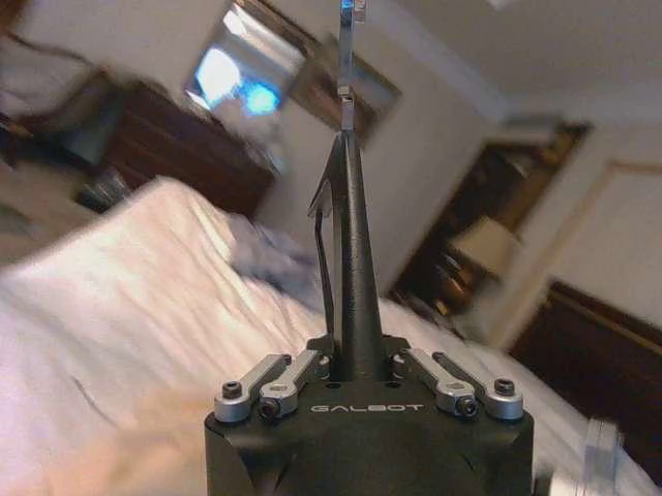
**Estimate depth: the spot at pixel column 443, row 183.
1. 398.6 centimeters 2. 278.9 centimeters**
1.

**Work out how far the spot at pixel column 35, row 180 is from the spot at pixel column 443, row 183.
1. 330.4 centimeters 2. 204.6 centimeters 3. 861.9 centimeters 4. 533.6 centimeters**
1.

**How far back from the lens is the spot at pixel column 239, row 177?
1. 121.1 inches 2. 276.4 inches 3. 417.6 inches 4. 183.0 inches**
1.

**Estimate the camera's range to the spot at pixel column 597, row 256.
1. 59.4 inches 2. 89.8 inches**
2.

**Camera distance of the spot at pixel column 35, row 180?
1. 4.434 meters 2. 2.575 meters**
2.

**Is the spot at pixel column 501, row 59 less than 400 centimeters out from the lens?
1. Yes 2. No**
1.

